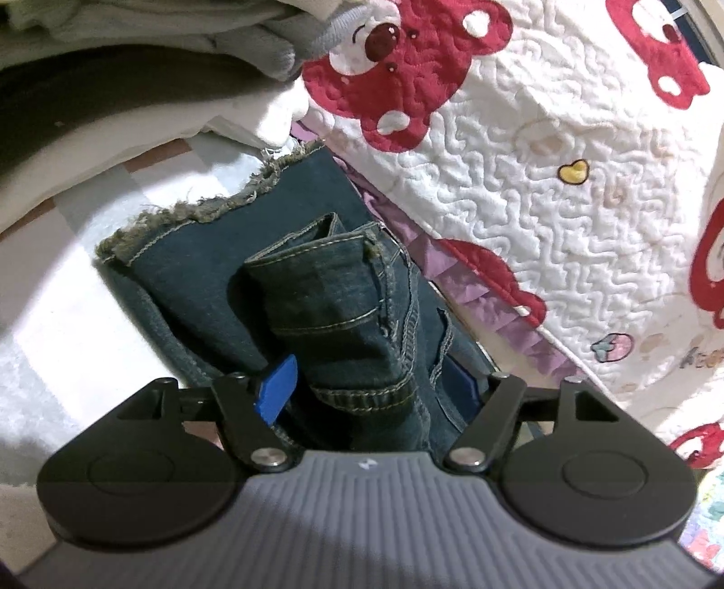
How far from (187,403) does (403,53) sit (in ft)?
1.289

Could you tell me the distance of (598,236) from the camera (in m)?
0.359

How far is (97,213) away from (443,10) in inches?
15.31

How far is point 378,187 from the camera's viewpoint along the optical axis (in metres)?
0.409

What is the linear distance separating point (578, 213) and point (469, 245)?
15.0 cm

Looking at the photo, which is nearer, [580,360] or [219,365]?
[219,365]

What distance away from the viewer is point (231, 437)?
0.067m

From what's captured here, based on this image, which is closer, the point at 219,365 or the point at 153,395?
the point at 153,395

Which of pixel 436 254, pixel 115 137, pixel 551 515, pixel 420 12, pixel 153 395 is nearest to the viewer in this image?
pixel 551 515

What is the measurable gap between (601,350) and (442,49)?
47.7 centimetres

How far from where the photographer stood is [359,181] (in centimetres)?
41.3

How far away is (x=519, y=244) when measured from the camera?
1.295ft

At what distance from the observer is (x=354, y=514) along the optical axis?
0.047 metres

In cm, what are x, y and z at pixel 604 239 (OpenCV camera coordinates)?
(31.1, -5.6, 35.8)

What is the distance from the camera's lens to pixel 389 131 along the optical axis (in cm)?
37.3

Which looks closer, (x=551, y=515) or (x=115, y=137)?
(x=551, y=515)

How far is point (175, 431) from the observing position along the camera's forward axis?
6.2 centimetres

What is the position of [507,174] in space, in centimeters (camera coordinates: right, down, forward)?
(16.9, -12.9, 36.3)

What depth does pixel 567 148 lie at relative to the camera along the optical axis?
32.4cm

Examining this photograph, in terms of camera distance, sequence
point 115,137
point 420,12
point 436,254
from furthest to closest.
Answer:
point 436,254 > point 420,12 > point 115,137

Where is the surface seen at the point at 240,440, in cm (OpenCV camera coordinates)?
(-2.7, 3.5, 6.6)

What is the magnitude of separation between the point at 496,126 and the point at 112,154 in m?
0.369

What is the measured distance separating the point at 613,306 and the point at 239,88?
1.713 ft
